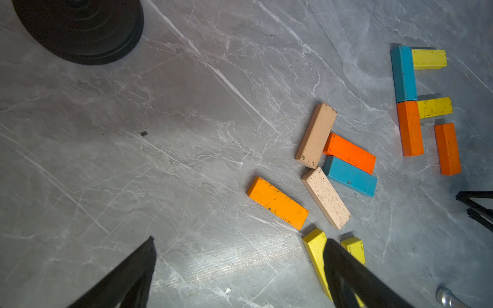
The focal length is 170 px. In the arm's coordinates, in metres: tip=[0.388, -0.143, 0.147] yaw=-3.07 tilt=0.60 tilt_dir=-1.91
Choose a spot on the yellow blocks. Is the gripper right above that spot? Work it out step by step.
Yellow blocks: pixel (316, 248)
Going straight down, the gripper lands at: (214, 202)
Error right in the image ≈ 0.138 m
Error up in the image ≈ -0.063 m
Image right, in the arm's axes = (cos(yaw), sin(yaw)) = (cos(-3.07), sin(-3.07)) = (-0.997, -0.072)
Image up, in the arm's axes = (-sin(yaw), cos(yaw)) = (0.072, -0.997)
Move = error right × image right + error up × image up = 0.138 × (-0.997, -0.072) + (-0.063) × (0.072, -0.997) = (-0.142, 0.053) m
Goal = tip + move = (0.388, -0.143) + (-0.142, 0.053) = (0.246, -0.090) m
Length of the move = √((-0.142)² + 0.053²) = 0.152 m
Lined up (within 0.02 m)? 0.152 ≥ 0.02, so no
